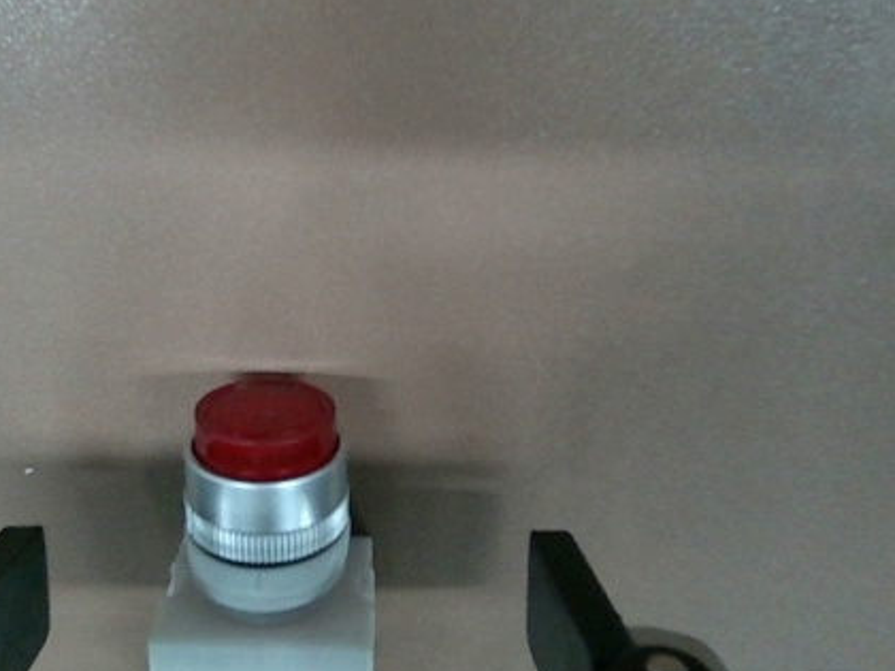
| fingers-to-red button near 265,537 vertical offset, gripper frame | Up by 2 cm |
